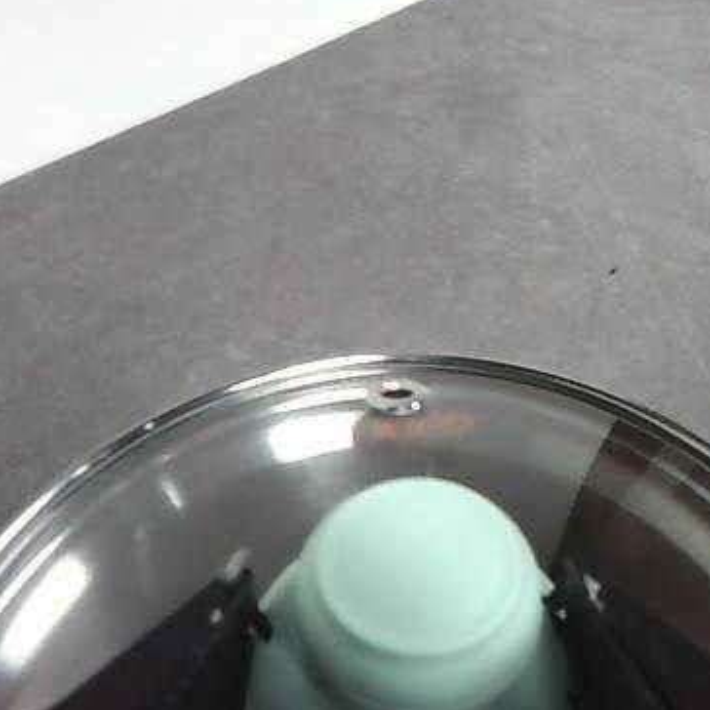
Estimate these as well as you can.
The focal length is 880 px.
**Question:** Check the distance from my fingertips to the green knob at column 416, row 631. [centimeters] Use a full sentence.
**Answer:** The straight-line distance between the gripper tips and the green knob at column 416, row 631 is 1.8 centimeters.

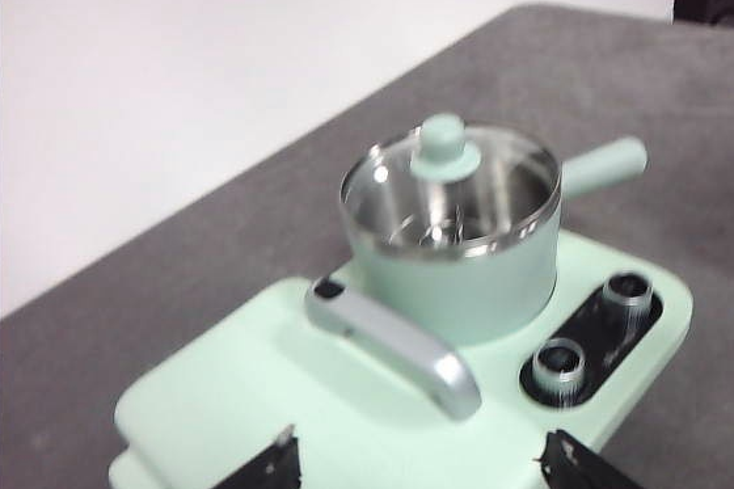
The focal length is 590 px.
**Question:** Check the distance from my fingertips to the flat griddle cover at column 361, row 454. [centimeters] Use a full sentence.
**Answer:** The straight-line distance between the gripper tips and the flat griddle cover at column 361, row 454 is 22.5 centimeters.

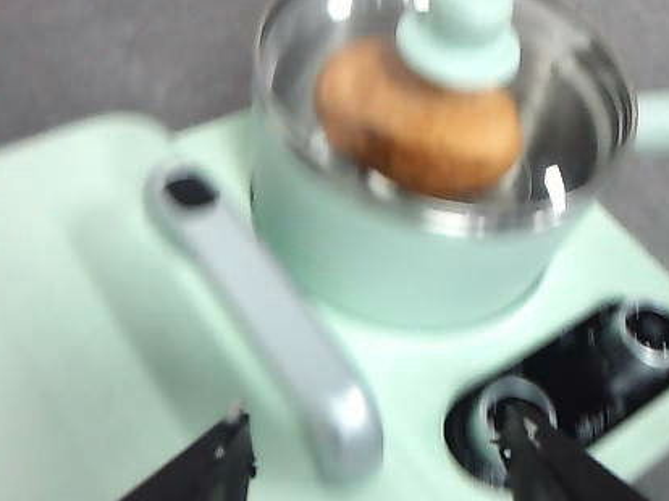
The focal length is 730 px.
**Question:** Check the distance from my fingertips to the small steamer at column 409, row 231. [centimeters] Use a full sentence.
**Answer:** The straight-line distance between the gripper tips and the small steamer at column 409, row 231 is 15.0 centimeters.

